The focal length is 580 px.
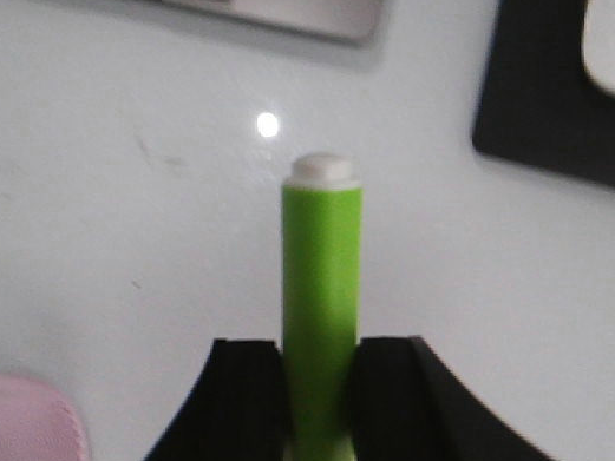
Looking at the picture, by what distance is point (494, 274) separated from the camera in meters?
0.290

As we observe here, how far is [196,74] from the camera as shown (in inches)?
12.91

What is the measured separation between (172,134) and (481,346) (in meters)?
0.194

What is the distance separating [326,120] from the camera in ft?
1.043

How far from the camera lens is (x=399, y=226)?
299mm

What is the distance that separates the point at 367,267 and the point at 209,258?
0.265 feet

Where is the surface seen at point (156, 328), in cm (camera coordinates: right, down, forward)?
(-7.5, 4.8, 28.9)

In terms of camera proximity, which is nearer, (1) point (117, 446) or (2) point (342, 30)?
(1) point (117, 446)

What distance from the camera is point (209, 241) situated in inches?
11.84

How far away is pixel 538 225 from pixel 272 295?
0.140 m

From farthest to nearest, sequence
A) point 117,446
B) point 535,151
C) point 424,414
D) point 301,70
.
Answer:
point 301,70 > point 535,151 > point 117,446 > point 424,414

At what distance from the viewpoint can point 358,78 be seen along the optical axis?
32.4 centimetres

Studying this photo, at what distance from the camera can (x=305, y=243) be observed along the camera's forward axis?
0.097 m

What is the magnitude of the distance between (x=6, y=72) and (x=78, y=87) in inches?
1.72

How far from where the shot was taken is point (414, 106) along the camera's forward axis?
31.8 centimetres

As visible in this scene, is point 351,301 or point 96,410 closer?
point 351,301

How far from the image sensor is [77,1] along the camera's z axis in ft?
1.125

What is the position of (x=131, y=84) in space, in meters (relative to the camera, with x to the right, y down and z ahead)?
(-0.099, -0.082, 0.328)

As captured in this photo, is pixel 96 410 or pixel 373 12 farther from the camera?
pixel 373 12

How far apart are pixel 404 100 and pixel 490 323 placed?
12.7 cm

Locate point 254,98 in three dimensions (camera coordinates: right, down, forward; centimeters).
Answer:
(-3.0, -7.3, 32.3)

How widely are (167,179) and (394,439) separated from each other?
0.249m

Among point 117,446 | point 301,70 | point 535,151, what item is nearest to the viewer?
point 117,446
